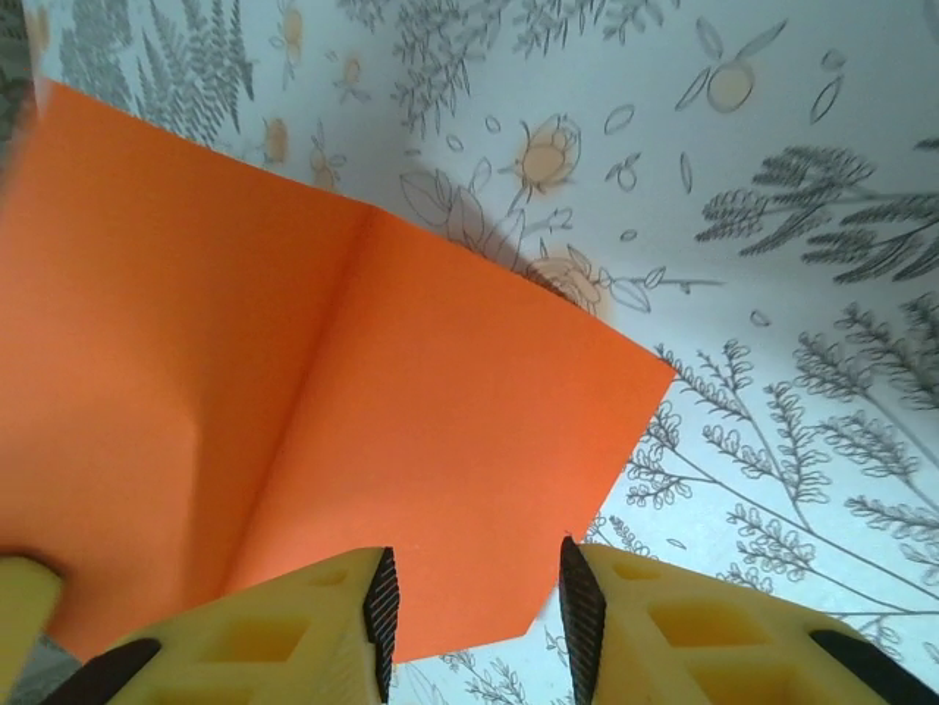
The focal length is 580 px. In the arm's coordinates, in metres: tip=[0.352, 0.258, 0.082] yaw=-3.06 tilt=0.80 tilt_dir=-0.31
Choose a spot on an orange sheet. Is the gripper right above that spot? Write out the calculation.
Orange sheet: at (308, 425)
Where the gripper would land: (667, 460)
Offset right in the picture ~ -0.078 m
Offset up in the picture ~ 0.007 m
Picture right, in the arm's axes = (cos(yaw), sin(yaw)) = (cos(-3.06), sin(-3.06)) = (-0.997, -0.082)
Picture up, in the arm's axes = (-sin(yaw), cos(yaw)) = (0.082, -0.997)
Move = offset right * picture right + offset up * picture up = -0.078 * (-0.997, -0.082) + 0.007 * (0.082, -0.997) = (0.078, -0.001) m
Target = tip + move = (0.352, 0.258) + (0.078, -0.001) = (0.430, 0.257) m
Length of the move = sqrt(0.078**2 + (-0.001)**2) = 0.078 m
Lined up (within 0.02 m)? 0.078 >= 0.02, so no
